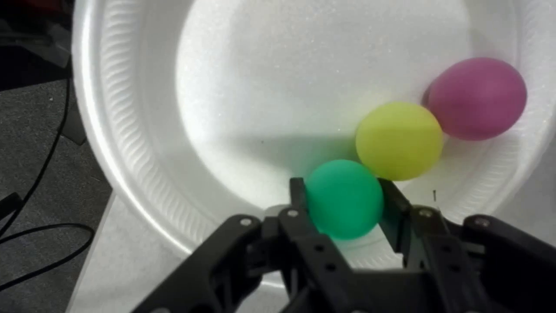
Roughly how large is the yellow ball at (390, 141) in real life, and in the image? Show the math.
Physical size: about 4.1 cm
Edges: (355, 141), (443, 141)
Size in the image = 443 - 355 = 88 px
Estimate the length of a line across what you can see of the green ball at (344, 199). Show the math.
Physical size: about 3.7 cm
Edges: (341, 159), (348, 239)
Size in the image = sqrt((348 - 341)^2 + (239 - 159)^2) = 80 px
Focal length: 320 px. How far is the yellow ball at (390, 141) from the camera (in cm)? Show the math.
Depth = focal length * physical size / size in the image = 320 * 4.1 / 88 = 14.9 cm
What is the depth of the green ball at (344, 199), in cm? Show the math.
Depth = focal length * physical size / size in the image = 320 * 3.7 / 80 = 14.8 cm
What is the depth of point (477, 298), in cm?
7.5
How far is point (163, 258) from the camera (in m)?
0.198
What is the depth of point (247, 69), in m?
0.162
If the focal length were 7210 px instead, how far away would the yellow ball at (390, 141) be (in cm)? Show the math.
Depth = focal length * physical size / size in the image = 7210 * 4.1 / 88 = 335.9 cm
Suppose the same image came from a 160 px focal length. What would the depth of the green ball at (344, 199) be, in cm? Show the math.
Depth = focal length * physical size / size in the image = 160 * 3.7 / 80 = 7.4 cm
